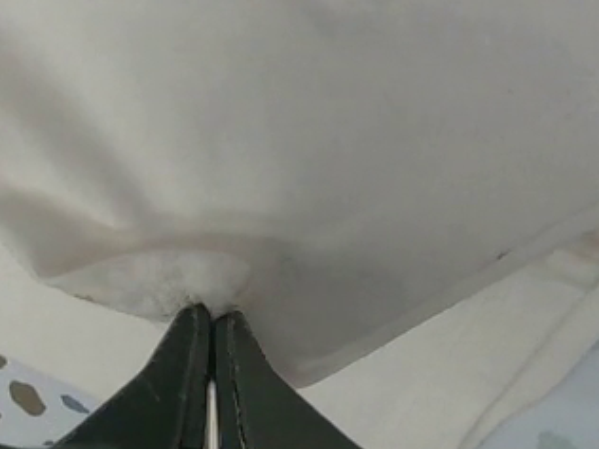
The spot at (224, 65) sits 16.8 cm from the camera.
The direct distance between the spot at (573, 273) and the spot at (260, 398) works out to 11.9 cm.
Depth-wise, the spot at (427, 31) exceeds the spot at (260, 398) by 6.2 cm.
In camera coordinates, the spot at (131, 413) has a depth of 8.7 cm.
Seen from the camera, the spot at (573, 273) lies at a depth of 18.9 cm.
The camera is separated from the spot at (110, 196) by 18.6 cm.
